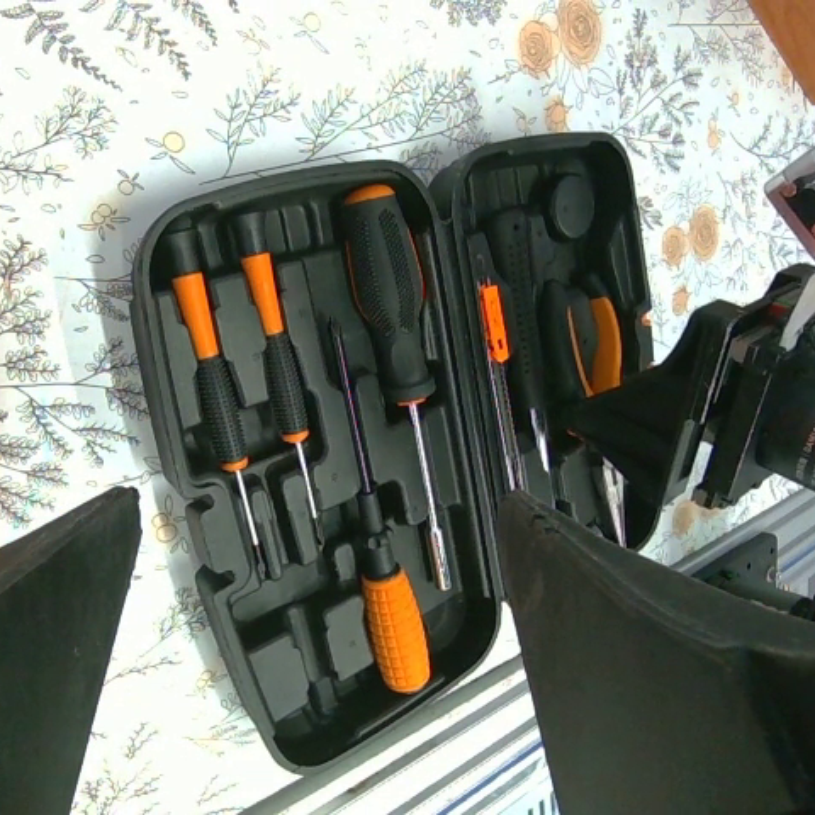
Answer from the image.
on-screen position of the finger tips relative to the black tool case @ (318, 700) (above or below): Above.
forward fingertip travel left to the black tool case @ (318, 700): 1.3cm.
